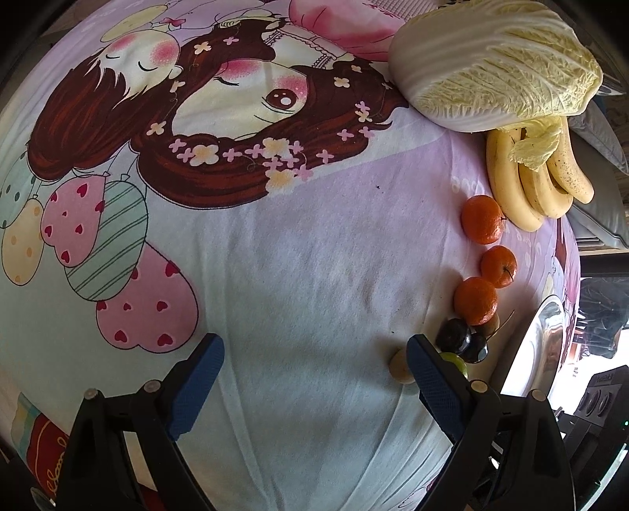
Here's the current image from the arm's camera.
**Question:** Which is the far one, point 474,192 or point 222,355?
**Answer:** point 474,192

**Question:** Quick one: depth of point 277,233 (meters)? Digits only.
**Answer:** 0.126

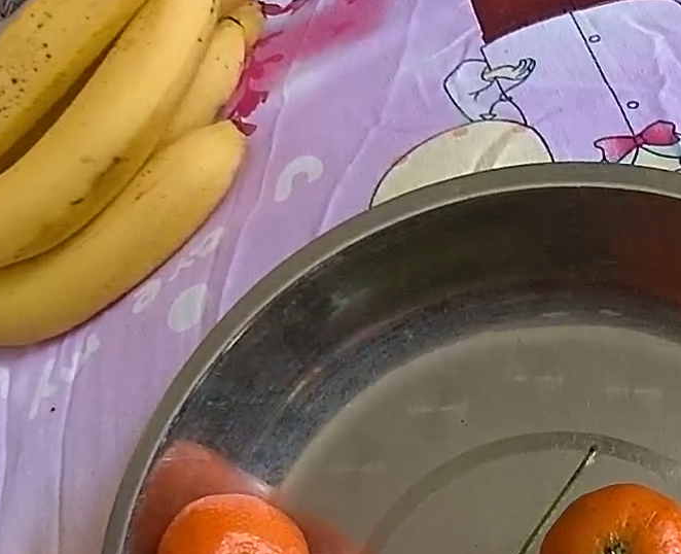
**Question:** Which is the far one, point 342,249 or point 616,521?
**Answer:** point 342,249

**Question:** Quick one: depth of point 32,523 (meters)? Digits only.
**Answer:** 0.213

